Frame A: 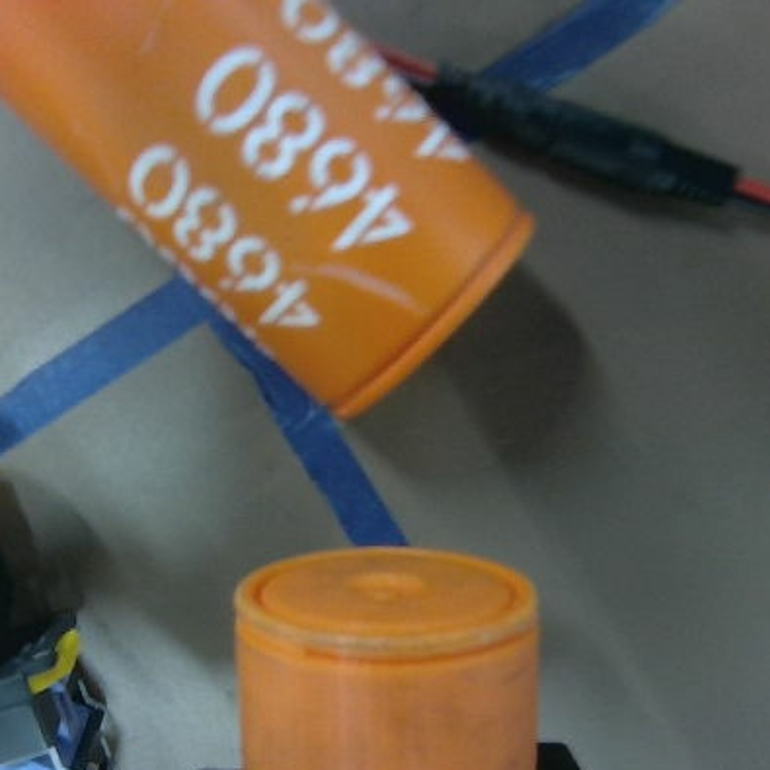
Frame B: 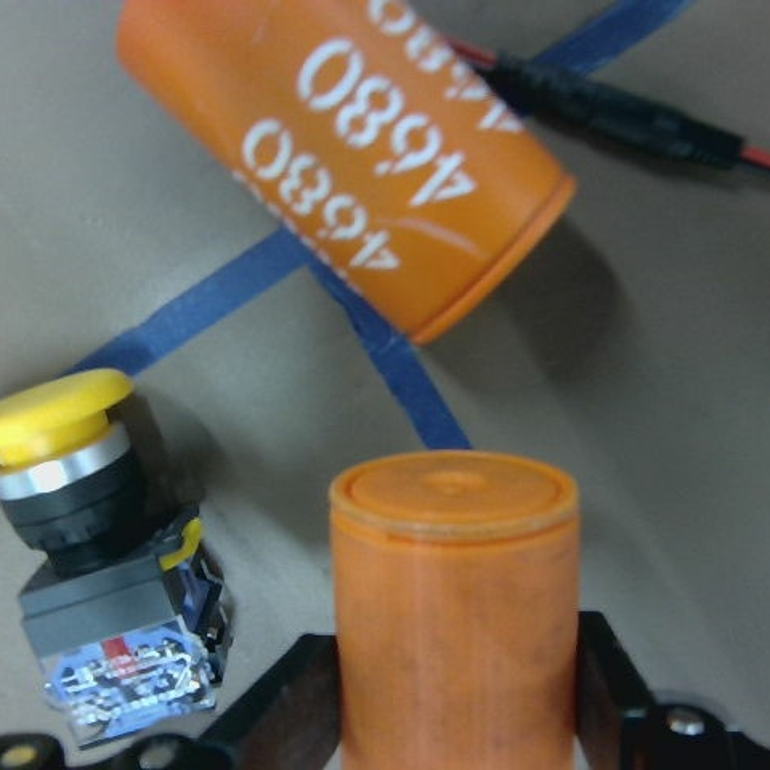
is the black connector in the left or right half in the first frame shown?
right

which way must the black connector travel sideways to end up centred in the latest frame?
left

